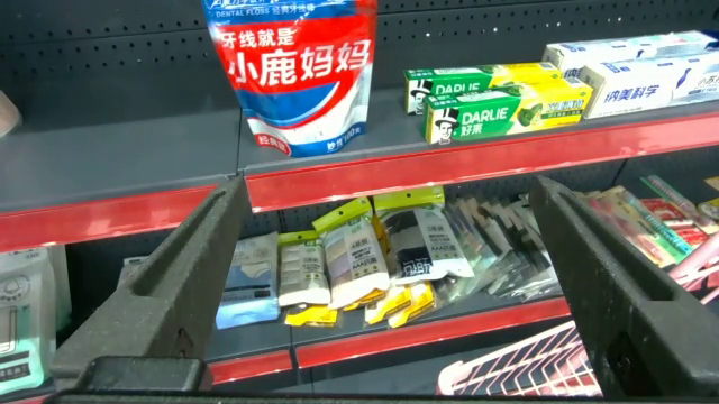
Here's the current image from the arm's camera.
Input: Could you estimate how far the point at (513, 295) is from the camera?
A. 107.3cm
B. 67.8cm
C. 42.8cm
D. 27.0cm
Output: A
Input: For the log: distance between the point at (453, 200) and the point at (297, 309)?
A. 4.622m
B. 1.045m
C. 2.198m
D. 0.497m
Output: D
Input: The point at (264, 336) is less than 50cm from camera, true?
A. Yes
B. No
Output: B
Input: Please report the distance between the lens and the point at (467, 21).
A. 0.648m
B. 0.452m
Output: A
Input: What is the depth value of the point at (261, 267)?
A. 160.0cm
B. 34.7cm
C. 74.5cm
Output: C
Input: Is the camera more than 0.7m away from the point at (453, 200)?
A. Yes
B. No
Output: A
